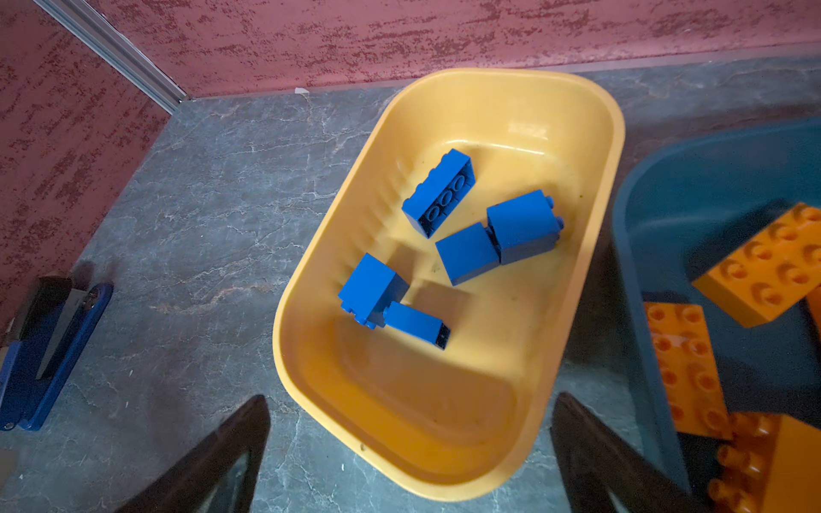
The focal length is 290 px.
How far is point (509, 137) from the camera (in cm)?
24.6
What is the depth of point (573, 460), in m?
0.083
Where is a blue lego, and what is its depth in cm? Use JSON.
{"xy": [449, 182], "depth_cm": 22.4}
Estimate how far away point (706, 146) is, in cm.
14.7
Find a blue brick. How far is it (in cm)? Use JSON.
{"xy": [526, 227], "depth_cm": 19.2}
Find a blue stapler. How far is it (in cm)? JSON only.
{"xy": [66, 316], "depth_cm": 33.3}
